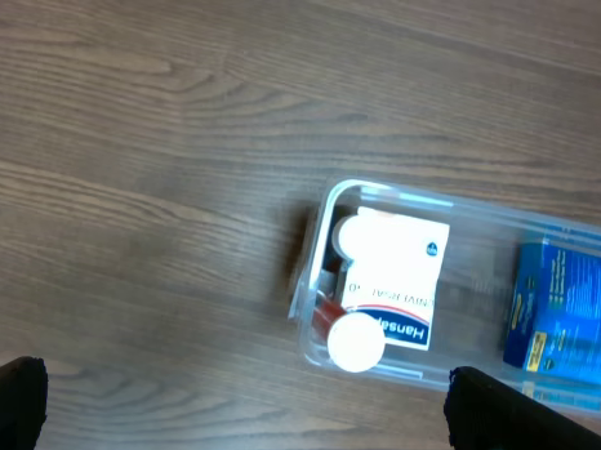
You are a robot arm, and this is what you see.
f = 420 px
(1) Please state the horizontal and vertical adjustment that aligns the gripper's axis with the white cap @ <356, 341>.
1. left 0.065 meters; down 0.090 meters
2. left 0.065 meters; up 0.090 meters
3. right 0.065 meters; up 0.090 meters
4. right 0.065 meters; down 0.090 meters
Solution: 4. right 0.065 meters; down 0.090 meters
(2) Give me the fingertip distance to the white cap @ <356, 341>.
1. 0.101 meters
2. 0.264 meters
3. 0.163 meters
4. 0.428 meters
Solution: 3. 0.163 meters
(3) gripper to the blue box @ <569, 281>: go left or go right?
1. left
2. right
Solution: 2. right
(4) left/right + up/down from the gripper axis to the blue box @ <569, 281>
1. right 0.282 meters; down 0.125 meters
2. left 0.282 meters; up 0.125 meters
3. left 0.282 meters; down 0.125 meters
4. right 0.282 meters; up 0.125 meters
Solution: 1. right 0.282 meters; down 0.125 meters
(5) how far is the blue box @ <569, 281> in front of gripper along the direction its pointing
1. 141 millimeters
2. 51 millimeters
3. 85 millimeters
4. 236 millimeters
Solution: 4. 236 millimeters
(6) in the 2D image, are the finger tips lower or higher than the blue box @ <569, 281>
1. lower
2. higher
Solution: 1. lower
